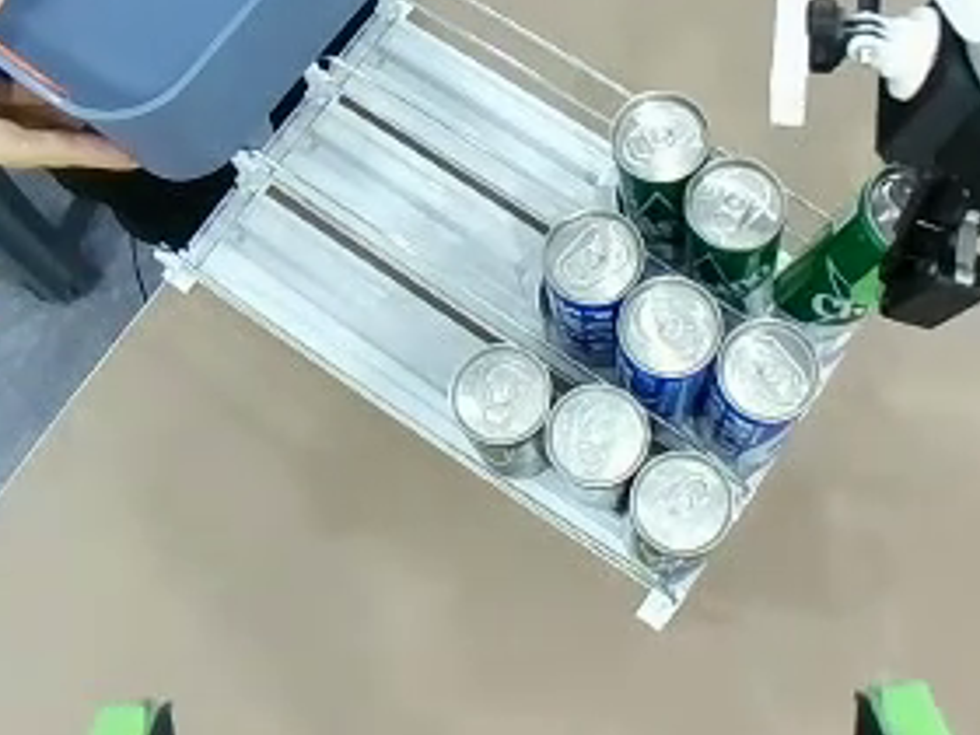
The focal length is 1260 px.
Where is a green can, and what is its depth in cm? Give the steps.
Pixel: (736, 201)
Edges: (687, 232), (782, 232)
Size in the image = 782 − 687 = 95 px
Physical size ≈ 4.8 cm
Depth = focal length × physical size / size in the image = 1260 × 4.8 / 95 = 63.7 cm
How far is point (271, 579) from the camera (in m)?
0.735
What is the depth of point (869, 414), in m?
0.736
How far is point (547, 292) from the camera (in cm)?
63.6
